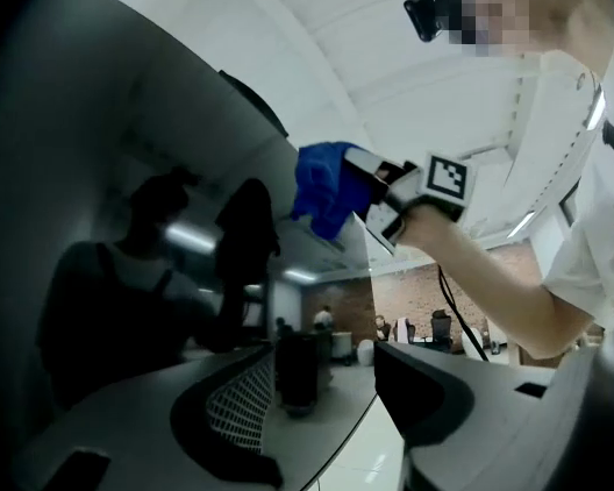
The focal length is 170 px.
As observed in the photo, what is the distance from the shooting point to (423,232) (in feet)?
0.669

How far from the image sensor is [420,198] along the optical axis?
0.187 m

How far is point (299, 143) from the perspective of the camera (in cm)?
163.7

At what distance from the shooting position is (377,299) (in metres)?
4.773

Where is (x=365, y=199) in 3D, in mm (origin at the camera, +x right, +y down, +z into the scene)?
(82, -66, 237)

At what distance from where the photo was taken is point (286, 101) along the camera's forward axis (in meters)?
1.245

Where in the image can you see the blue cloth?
[322,189]

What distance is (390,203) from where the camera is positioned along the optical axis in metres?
0.205

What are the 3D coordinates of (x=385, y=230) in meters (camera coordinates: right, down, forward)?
(0.106, -0.021, 0.224)

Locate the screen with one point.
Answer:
(112,230)

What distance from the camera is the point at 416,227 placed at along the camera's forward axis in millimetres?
208

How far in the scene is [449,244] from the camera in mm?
188
